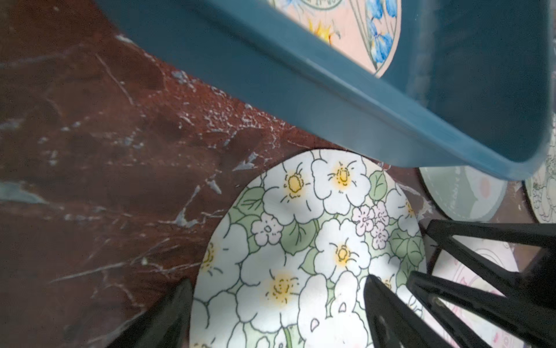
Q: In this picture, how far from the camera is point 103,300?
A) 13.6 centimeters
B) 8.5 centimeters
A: B
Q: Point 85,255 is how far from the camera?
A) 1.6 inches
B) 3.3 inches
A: B
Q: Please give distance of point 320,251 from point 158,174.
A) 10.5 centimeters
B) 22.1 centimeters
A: A
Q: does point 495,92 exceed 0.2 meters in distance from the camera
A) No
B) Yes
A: A
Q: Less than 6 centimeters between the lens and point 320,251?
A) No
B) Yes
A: A
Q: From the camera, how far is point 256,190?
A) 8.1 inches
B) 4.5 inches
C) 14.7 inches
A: B
